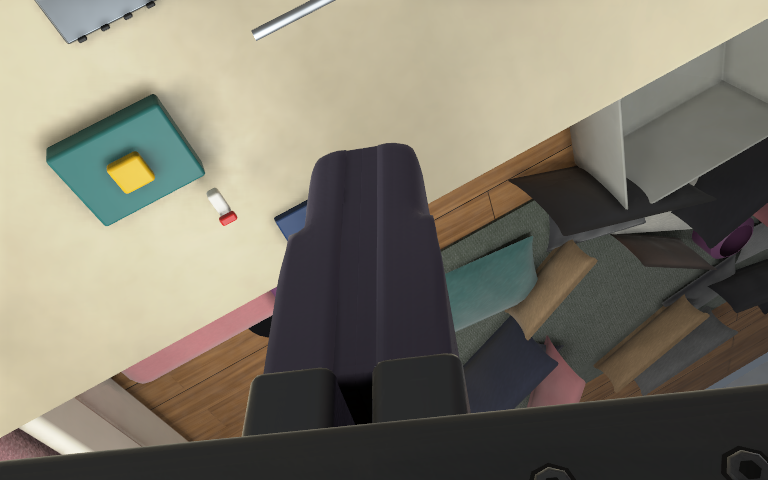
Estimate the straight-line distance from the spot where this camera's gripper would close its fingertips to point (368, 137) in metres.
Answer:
0.438

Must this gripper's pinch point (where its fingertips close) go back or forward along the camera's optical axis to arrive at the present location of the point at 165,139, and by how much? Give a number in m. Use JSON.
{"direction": "forward", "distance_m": 0.336}

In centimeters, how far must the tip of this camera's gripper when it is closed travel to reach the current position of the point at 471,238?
204.6

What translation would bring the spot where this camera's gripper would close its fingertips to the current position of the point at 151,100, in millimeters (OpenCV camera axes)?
(-170, -98, 324)

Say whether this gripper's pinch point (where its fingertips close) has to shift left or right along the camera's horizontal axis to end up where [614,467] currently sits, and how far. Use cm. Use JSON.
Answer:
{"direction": "right", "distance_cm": 2.3}

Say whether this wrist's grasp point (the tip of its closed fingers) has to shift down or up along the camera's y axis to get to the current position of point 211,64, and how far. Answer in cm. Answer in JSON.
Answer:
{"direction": "up", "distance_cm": 12.7}

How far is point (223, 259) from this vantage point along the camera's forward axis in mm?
580

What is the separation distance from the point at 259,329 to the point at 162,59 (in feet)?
5.071

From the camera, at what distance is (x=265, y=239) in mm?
585

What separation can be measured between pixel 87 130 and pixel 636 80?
1.724 ft

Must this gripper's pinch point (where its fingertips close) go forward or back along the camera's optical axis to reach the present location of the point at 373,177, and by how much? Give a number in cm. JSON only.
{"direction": "back", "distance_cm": 2.1}

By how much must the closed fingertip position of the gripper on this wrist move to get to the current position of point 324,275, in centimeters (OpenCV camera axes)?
(-0.8, 1.0, -3.7)

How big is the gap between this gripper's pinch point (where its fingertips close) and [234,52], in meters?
0.380

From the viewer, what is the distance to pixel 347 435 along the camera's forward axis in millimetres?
67

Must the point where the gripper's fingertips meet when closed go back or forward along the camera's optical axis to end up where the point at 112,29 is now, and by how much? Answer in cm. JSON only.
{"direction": "forward", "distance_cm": 29.4}

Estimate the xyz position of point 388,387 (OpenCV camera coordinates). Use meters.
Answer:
(0.001, 0.018, 0.077)

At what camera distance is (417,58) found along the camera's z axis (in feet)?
1.743

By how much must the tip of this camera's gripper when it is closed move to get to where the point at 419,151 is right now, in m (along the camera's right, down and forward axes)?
(0.035, -0.080, 0.462)

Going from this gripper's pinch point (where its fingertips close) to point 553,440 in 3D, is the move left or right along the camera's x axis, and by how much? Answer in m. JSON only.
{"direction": "right", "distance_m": 0.018}

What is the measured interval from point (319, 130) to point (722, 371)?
3.972 metres
